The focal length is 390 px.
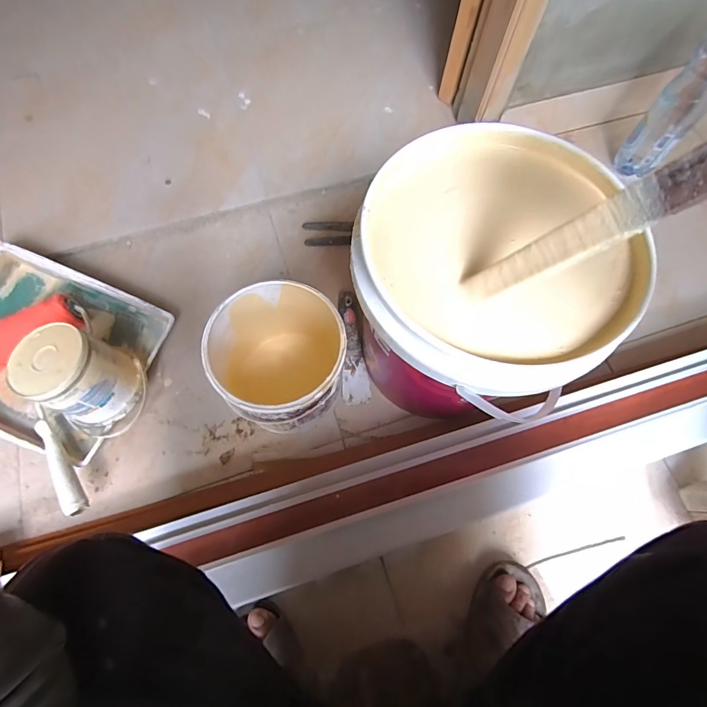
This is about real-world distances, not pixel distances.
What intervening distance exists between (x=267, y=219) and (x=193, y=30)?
1.959ft

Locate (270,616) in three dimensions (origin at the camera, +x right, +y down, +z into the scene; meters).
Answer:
(-0.112, 0.356, 0.534)

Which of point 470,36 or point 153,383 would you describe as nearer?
point 153,383

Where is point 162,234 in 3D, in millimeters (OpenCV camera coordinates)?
(-372, -230, 767)

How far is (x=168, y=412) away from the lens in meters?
0.642

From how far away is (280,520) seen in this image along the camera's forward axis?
544 millimetres

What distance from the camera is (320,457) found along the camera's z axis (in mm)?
629

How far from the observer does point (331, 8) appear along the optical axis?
996 mm

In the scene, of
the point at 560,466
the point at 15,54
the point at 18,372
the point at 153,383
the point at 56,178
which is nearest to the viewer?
the point at 18,372

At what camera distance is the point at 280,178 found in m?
0.807

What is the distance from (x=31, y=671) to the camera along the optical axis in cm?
20.1

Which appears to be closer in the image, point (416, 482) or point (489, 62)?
point (416, 482)

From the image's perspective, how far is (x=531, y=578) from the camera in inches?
22.21

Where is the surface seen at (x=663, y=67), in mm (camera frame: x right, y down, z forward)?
(613, -566, 780)

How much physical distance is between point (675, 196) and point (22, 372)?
26.90 inches

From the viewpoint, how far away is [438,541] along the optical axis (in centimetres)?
59.5

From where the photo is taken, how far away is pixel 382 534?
0.544 meters

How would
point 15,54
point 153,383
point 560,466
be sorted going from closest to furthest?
1. point 560,466
2. point 153,383
3. point 15,54

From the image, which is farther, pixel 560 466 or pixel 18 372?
pixel 560 466

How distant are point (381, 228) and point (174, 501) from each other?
50.7 cm

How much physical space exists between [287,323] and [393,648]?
505 mm

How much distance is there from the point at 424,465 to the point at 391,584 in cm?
18.1

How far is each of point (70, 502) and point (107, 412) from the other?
12.4 cm
